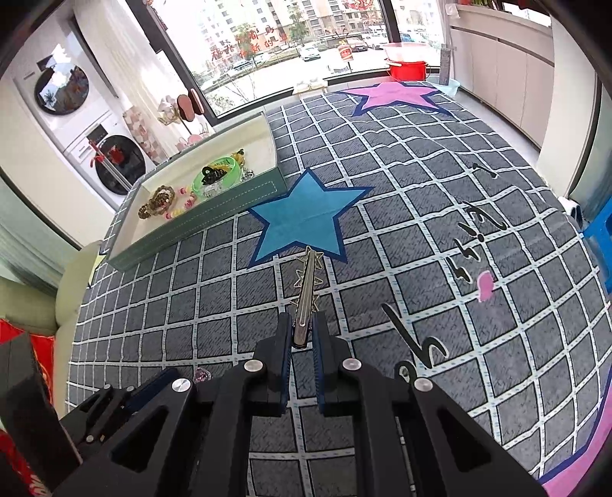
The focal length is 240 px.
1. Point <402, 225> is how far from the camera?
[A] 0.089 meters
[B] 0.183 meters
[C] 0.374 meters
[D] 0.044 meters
B
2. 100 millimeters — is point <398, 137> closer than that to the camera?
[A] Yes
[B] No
B
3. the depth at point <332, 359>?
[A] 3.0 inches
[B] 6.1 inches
A
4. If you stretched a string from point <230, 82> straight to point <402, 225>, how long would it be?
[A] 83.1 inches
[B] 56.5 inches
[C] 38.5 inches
A
